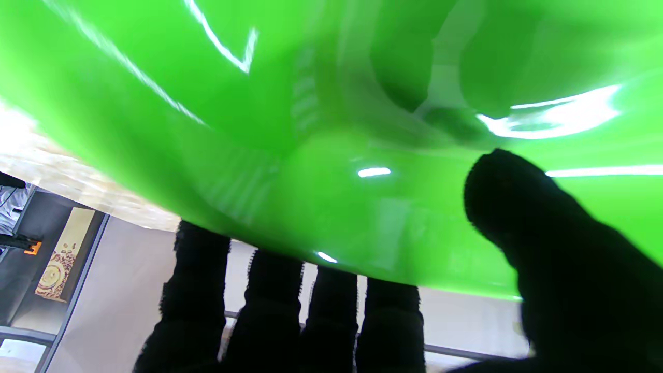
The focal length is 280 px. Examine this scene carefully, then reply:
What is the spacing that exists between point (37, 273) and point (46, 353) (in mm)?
137

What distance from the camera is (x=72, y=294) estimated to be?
48.5 cm

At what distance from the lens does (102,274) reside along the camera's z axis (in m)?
0.495

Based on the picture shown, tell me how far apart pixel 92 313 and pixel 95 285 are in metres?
0.047

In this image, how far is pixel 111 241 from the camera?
20.26 inches

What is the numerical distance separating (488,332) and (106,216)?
2.190 ft

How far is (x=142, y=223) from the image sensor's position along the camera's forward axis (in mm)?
470

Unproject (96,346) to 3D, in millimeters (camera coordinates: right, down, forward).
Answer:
(-360, 260, 450)

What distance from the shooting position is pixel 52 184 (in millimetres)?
316

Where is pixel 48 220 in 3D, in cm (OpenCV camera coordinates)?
(-50.7, 6.6, 52.2)

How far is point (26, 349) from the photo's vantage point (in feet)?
1.476

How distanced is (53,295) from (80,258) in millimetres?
70

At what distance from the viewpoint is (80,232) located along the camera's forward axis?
0.522m

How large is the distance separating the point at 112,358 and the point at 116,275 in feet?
0.429

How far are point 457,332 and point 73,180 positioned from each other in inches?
20.08

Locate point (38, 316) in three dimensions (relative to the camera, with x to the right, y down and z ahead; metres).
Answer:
(-0.477, 0.222, 0.470)

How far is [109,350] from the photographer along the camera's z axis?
17.51 inches

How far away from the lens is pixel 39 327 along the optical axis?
1.519 ft
